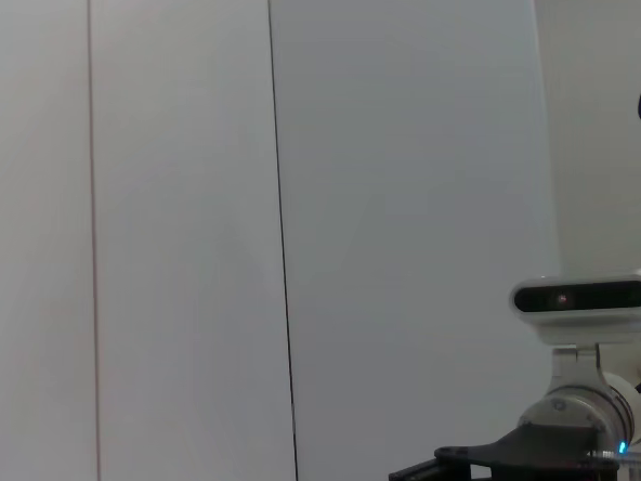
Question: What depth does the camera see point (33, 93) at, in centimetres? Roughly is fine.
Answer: About 59 centimetres from the camera.

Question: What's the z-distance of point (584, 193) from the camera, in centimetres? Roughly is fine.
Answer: Maybe 176 centimetres.

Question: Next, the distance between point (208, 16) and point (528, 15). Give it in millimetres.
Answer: I'd say 449 millimetres.

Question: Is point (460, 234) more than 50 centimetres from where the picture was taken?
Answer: yes

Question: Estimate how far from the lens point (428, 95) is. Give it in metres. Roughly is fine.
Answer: The depth is 0.97 metres.

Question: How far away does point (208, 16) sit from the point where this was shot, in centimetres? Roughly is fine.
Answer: Close to 89 centimetres.

